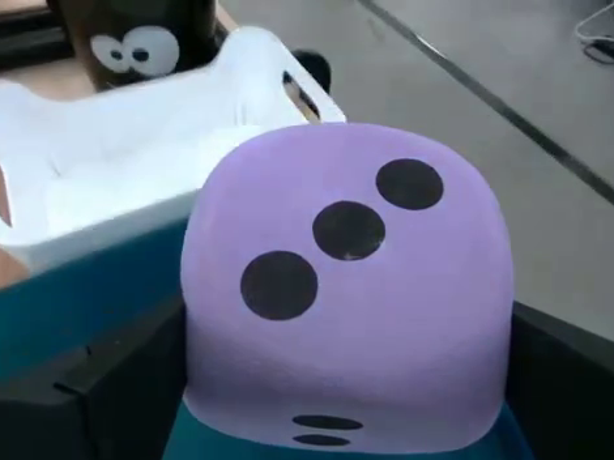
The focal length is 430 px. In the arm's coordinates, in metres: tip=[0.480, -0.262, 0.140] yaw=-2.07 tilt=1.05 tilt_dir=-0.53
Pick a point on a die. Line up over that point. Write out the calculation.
Die: at (346, 272)
Spot straight below the gripper: (342, 308)
Offset right in the image: about -0.002 m
Offset up in the image: about -0.006 m (measured in the arm's xy plane; from this camera angle, the point appears above the landing spot)
Image right, in the arm's axes = (cos(yaw), sin(yaw)) = (cos(-2.07), sin(-2.07)) = (-0.479, -0.878)
Image up, in the arm's axes = (-sin(yaw), cos(yaw)) = (0.878, -0.479)
Move = offset right * image right + offset up * image up = -0.002 * (-0.479, -0.878) + (-0.006) * (0.878, -0.479) = (-0.004, 0.005) m
New position = tip + move = (0.480, -0.262) + (-0.004, 0.005) = (0.476, -0.257) m
Length of the move = sqrt((-0.004)^2 + 0.005^2) = 0.006 m
Lined up to begin with (within 0.02 m)? 0.006 < 0.02, so yes
